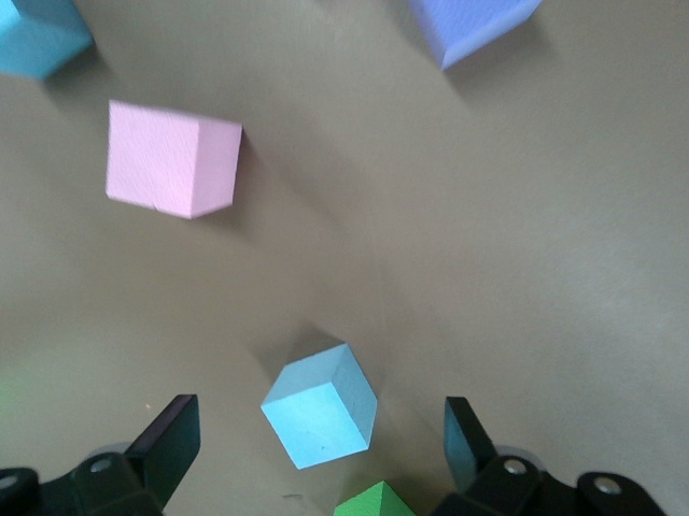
<question>To place the purple block near (170, 158) at the light blue block near (458, 27), which direction across the image would it travel, left or right?</question>
<answer>Right.</answer>
<question>Is the purple block near (170, 158) too wide to fit between gripper fingers opened all the way to 1.6 inches? True or false?</question>
<answer>True.</answer>
<question>In the image, does the purple block near (170, 158) appear up or down from the green cube near (379, 500)?</question>
<answer>Up.</answer>
<question>Is the light blue block near (458, 27) supposed to come closer to the camera or go farther from the camera to get to the green cube near (379, 500)?</question>
<answer>Farther.</answer>
<question>If you use the purple block near (170, 158) as a reference, is the green cube near (379, 500) on the left or the right in the photo?</question>
<answer>Right.</answer>
<question>In the camera image, is the green cube near (379, 500) up or down from the light blue block near (458, 27)?</question>
<answer>Down.</answer>
